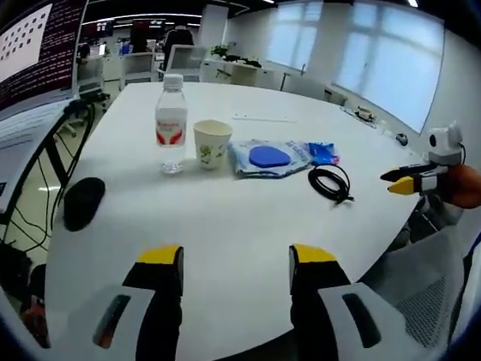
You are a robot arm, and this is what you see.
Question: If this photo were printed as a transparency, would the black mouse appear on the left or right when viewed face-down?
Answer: right

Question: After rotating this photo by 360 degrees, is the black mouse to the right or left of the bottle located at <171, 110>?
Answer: left

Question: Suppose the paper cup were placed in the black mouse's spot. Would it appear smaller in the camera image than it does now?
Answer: no

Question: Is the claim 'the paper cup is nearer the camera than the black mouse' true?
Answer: no

